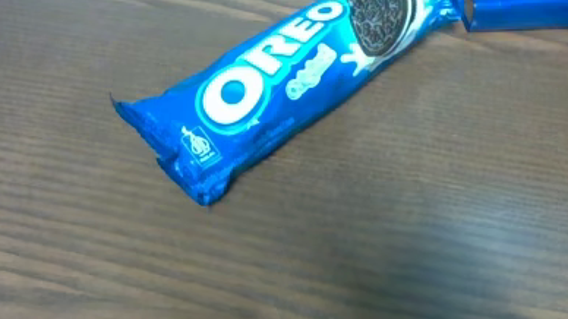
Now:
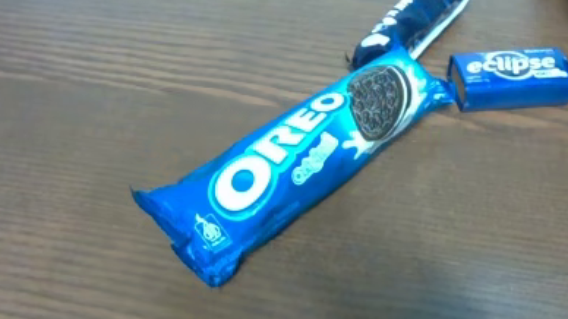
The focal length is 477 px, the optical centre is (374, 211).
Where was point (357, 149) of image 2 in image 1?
[357, 65]
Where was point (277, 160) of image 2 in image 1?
[270, 71]
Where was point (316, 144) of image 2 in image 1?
[313, 55]
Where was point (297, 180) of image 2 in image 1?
[292, 95]
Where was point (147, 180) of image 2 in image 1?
[130, 96]
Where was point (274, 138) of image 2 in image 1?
[267, 47]
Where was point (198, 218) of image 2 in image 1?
[185, 131]
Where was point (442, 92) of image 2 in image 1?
[449, 8]
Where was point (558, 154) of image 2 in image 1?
out of view
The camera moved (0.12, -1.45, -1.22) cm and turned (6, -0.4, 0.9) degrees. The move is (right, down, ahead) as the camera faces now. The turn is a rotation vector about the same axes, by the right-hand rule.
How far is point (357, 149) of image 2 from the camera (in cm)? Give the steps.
Same point in image 1: (357, 65)
Lens distortion: small
Corrected for the turn = (357, 65) rotated by (-6, 0.4, -0.9) degrees = (359, 118)
Shift in y = 118 - 149 = -31 px
Pixels from centre = 118 - 211 = -93 px
Depth = (focal length * move down - pixels from centre * move ahead) / shift = (477 * (-1.45) - (-93) * (-1.22)) / (-31) = (-691.65 - 113.46) / (-31) = -805.11 / (-31) = 26.0 cm
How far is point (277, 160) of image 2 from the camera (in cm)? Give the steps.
Same point in image 1: (270, 71)
Lens distortion: small
Corrected for the turn = (270, 71) rotated by (-6, 0.4, -0.9) degrees = (274, 126)
Shift in y = 126 - 160 = -34 px
Pixels from centre = 126 - 211 = -85 px
Depth = (focal length * move down - pixels from centre * move ahead) / shift = (477 * (-1.45) - (-85) * (-1.22)) / (-34) = (-691.65 - 103.7) / (-34) = -795.35 / (-34) = 23.4 cm
